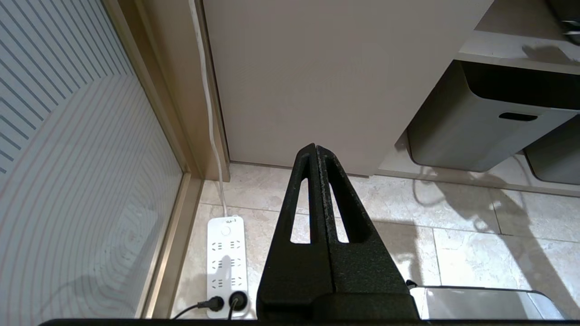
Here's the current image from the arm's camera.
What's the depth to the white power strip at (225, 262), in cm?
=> 68.9 cm.
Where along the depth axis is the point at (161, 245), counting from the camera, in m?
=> 0.619 m.
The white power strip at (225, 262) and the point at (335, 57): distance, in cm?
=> 50.6 cm.
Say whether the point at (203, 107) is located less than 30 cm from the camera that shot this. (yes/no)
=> No.
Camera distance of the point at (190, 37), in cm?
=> 42.8 cm.
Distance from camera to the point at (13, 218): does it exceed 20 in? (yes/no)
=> No.
